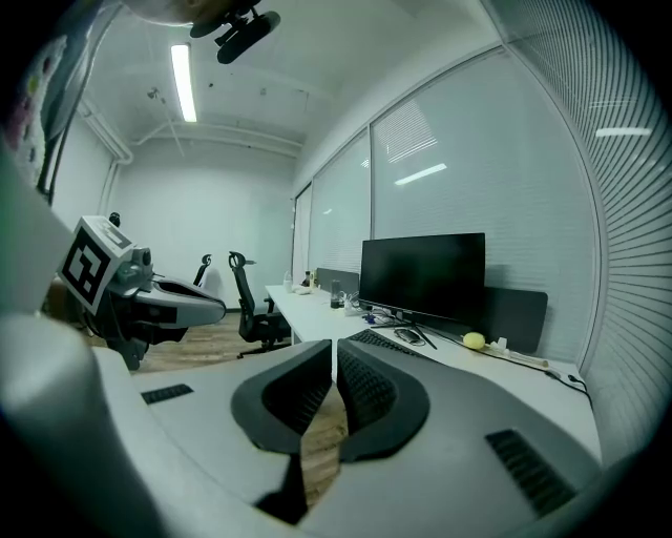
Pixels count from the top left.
Point to a keyboard, then give the depth in centimetres. If something is missing from the image, reply can't see it.
(380, 342), 57 centimeters
